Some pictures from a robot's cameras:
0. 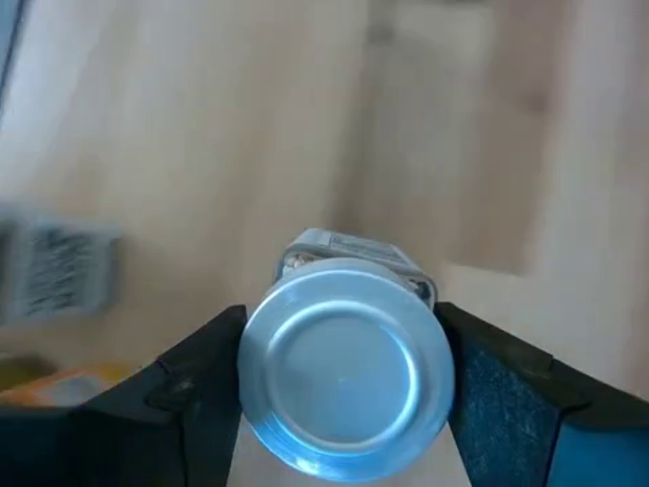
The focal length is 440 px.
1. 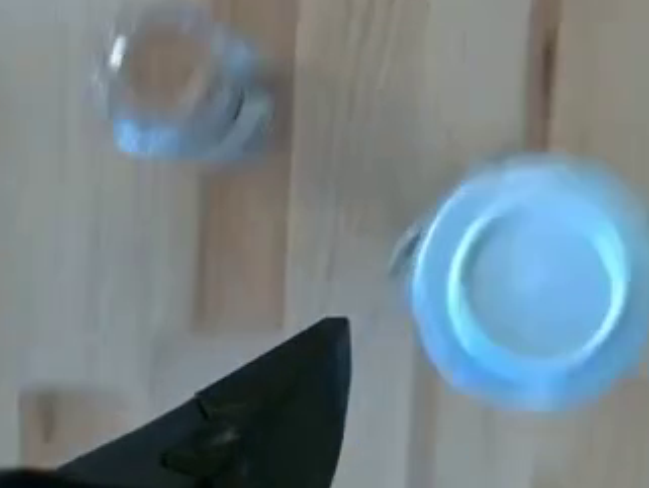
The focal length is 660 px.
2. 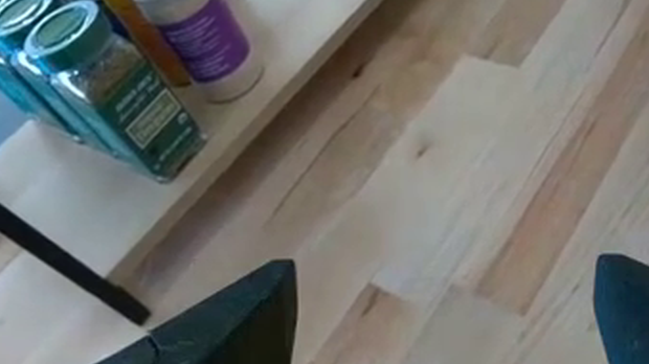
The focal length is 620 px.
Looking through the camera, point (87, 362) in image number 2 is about 391 mm away.
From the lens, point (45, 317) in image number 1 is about 238 mm away.
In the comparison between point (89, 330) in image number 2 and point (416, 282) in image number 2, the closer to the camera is point (416, 282) in image number 2.
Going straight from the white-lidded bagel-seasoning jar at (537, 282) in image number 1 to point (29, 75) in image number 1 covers 190 mm.
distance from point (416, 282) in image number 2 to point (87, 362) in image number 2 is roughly 209 mm
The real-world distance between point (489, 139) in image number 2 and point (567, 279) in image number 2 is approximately 109 mm.
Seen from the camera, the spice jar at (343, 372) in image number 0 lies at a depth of 88 mm.
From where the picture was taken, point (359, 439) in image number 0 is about 88 mm away.
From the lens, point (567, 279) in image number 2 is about 306 mm away.
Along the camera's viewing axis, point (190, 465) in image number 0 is 60 mm out.
